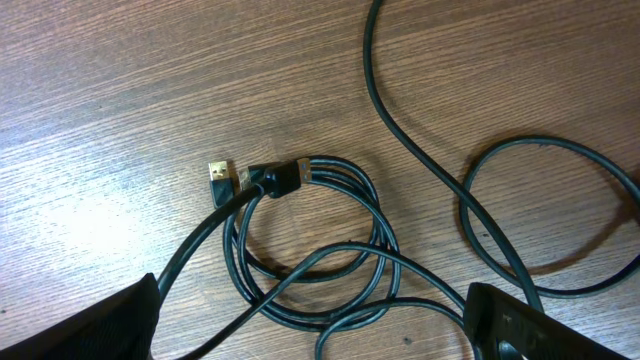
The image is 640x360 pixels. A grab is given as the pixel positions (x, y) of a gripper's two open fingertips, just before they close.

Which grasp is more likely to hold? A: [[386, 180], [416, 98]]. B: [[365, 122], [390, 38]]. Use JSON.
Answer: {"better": "A", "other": "slips"}

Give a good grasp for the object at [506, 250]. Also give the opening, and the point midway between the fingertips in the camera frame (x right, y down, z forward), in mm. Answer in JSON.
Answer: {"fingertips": [[383, 161], [435, 137]], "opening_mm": 38, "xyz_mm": [61, -20, 215]}

